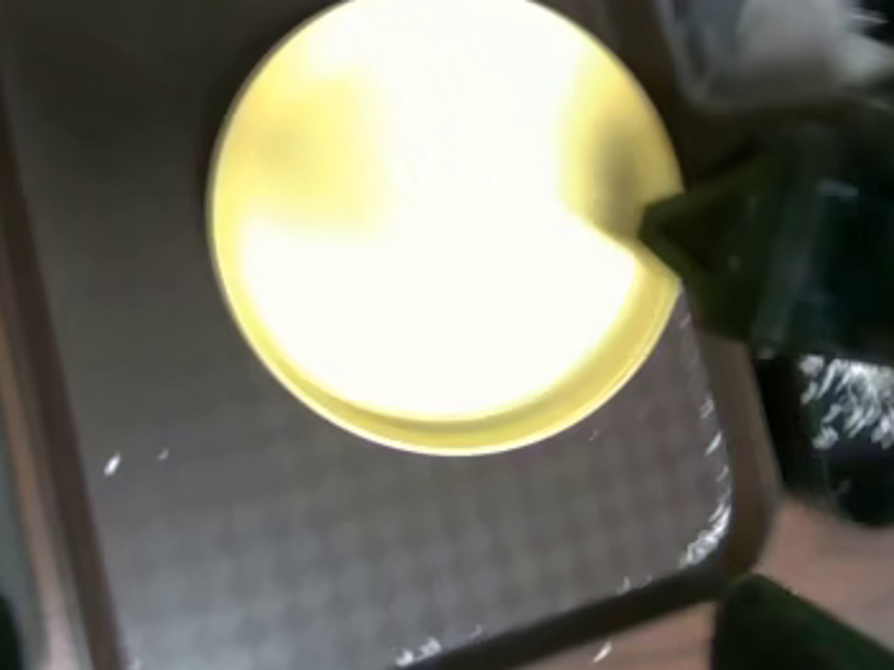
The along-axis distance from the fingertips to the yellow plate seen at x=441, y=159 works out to 11.0 in.
